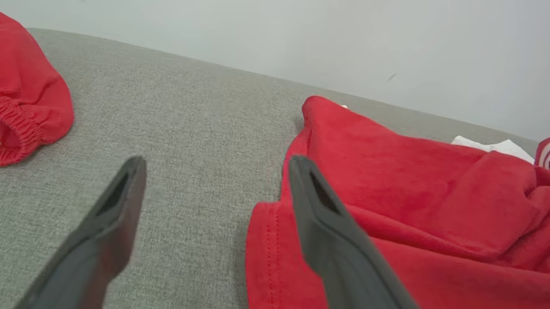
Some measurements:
- Of the point at (x=429, y=244) and the point at (x=271, y=144), which is a longer way from the camera?
A: the point at (x=271, y=144) B: the point at (x=429, y=244)
- A
- From the camera's point of view, is the point at (x=188, y=244) more than 10 centimeters away?
A: Yes B: No
- A
- Give me the depth of the point at (x=413, y=239).
A: 22.1 centimeters B: 39.9 centimeters
- A
- Which has the larger distance to the camera, the point at (x=302, y=97) or the point at (x=427, y=38)?
A: the point at (x=427, y=38) B: the point at (x=302, y=97)
- A
- What is the Euclidean distance between the point at (x=302, y=97) and the point at (x=271, y=144)?
A: 5.7 centimeters B: 11.8 centimeters
- B
- What depth would a depth sensor at the camera report for the point at (x=224, y=308)?
A: 5.1 centimeters B: 33.9 centimeters C: 9.6 centimeters D: 18.0 centimeters
- D
